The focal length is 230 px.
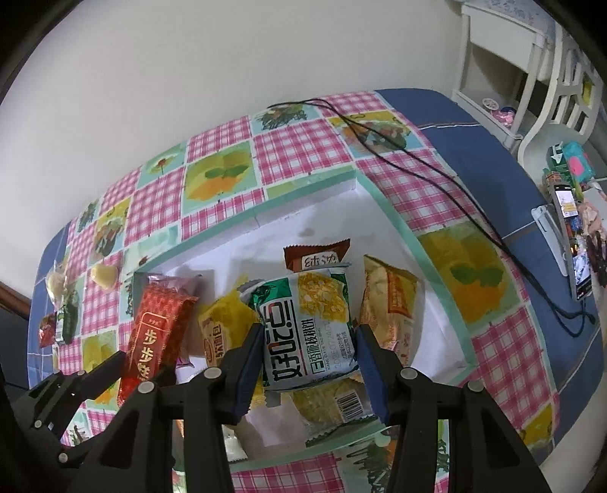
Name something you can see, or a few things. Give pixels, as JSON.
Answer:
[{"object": "black cable", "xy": [436, 170]}]

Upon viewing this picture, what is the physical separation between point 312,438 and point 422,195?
0.920 ft

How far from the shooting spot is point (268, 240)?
0.810ft

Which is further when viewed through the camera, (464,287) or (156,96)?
(156,96)

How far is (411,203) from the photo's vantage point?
245 mm

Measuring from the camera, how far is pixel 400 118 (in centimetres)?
31.3

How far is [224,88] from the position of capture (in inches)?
12.31

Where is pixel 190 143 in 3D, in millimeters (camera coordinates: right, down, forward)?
(-223, -236, 360)

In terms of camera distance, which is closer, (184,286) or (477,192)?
(184,286)

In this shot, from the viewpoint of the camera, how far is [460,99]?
1.210ft

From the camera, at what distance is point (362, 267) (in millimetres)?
219

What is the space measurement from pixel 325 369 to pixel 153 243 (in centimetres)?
29.9

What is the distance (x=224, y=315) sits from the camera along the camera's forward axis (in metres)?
0.162

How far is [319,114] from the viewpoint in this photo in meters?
0.337

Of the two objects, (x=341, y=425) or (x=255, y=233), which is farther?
(x=255, y=233)

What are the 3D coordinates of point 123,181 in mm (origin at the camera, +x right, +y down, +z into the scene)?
(-397, -184, 362)

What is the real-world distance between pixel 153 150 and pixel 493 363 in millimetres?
632

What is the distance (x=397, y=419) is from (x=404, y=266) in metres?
0.173
